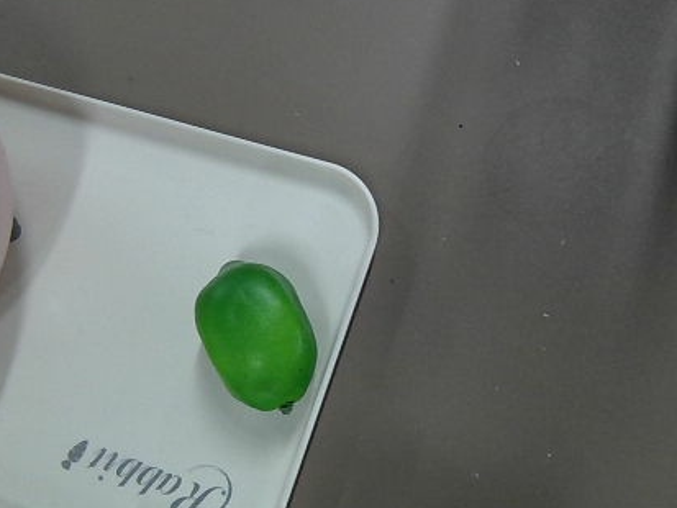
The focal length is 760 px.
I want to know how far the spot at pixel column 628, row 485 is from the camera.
32.8 centimeters
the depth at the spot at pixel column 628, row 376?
33.9 centimeters
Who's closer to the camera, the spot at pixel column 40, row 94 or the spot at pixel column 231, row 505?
The spot at pixel column 231, row 505
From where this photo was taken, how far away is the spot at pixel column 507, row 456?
34.0 centimeters
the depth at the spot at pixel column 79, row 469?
37.4 centimeters
